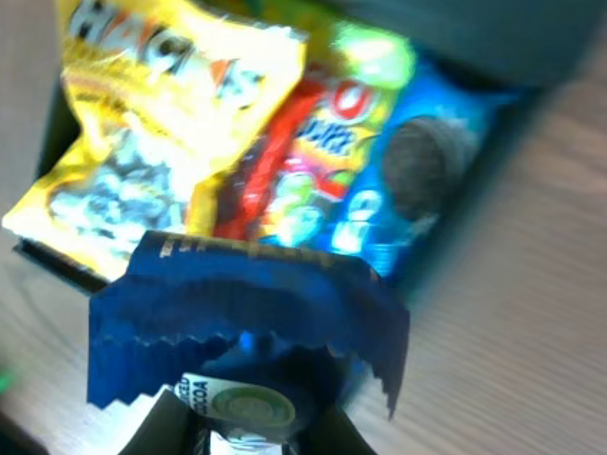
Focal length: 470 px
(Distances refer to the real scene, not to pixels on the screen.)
| straight-line distance point column 506, row 86 to point column 487, row 387 | 17 cm |
| point-to-point distance point column 546, row 0–point column 119, row 209 | 19 cm |
| point column 298, row 292 to point column 584, row 186 straight line | 23 cm |
| camera distance difference point column 119, row 209 vs point column 251, row 314 | 15 cm |
| point column 506, row 86 distance from viewpoint | 20 cm |
